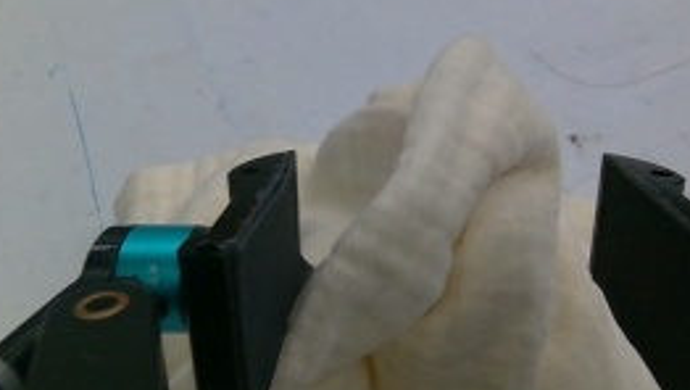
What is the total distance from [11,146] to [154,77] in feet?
0.19

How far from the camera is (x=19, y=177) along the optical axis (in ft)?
0.71

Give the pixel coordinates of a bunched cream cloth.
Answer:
(454, 249)

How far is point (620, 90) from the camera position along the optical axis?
0.23 metres

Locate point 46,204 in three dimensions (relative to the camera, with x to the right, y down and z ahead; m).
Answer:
(-0.104, 0.003, 0.209)

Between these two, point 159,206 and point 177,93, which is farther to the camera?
point 177,93

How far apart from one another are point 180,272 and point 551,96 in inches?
7.68

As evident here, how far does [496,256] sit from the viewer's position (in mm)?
108

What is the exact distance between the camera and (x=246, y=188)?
0.09 meters

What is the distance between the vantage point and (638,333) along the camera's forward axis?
8.3 cm

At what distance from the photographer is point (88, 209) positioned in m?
0.21

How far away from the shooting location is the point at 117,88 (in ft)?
0.80

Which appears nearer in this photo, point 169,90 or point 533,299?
point 533,299

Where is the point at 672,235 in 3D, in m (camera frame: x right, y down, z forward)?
(0.046, 0.006, 0.077)

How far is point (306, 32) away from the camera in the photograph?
0.26 meters

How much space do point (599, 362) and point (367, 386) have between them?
60mm

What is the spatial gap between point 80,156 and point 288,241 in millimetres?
162

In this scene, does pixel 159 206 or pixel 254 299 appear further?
pixel 159 206
